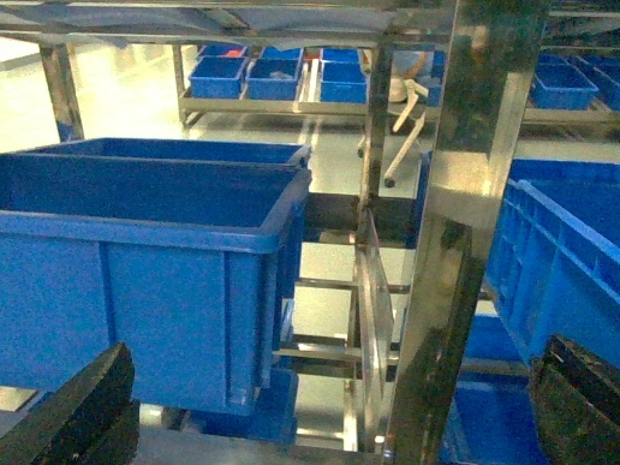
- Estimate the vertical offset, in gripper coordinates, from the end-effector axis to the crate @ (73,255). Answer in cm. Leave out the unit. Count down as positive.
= 13.0
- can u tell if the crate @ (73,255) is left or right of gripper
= left
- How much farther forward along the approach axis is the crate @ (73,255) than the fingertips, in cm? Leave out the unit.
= 26.0
